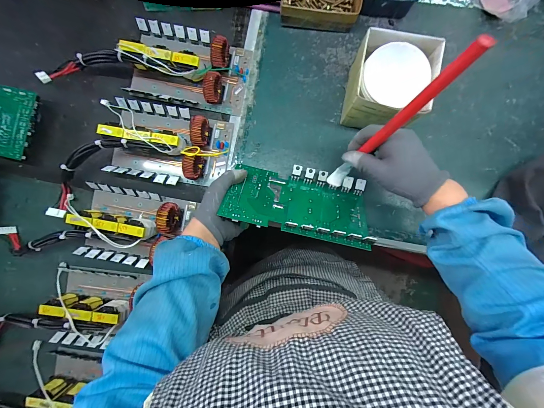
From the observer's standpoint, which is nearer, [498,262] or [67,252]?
[498,262]

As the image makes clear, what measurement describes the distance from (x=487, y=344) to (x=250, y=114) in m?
0.47

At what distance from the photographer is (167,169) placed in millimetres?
477

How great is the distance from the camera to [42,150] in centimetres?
49.1

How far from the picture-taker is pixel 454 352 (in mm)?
182

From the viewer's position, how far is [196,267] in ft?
1.02

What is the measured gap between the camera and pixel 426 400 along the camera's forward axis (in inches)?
6.25

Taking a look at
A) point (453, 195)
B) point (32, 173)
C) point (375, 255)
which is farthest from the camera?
point (375, 255)

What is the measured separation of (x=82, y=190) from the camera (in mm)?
483

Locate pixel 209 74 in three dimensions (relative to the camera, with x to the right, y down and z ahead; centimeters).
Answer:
(-10.5, -21.8, 42.9)

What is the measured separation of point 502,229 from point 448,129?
0.24 meters

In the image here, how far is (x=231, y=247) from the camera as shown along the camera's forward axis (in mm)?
1011

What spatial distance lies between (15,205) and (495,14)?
0.97 m

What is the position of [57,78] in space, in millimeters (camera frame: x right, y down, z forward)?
(-413, -242, 490)

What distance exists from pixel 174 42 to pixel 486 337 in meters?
0.66

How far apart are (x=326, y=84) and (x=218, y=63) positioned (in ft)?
0.65

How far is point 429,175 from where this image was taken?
1.023 ft

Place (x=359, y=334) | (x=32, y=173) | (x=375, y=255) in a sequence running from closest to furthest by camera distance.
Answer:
(x=359, y=334), (x=32, y=173), (x=375, y=255)

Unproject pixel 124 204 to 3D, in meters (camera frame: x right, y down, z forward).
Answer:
(-0.276, 0.002, 0.476)

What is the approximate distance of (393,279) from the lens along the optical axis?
1210 mm

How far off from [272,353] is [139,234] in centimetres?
31.7

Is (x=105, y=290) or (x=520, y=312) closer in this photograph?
(x=520, y=312)

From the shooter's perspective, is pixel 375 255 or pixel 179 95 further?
pixel 375 255
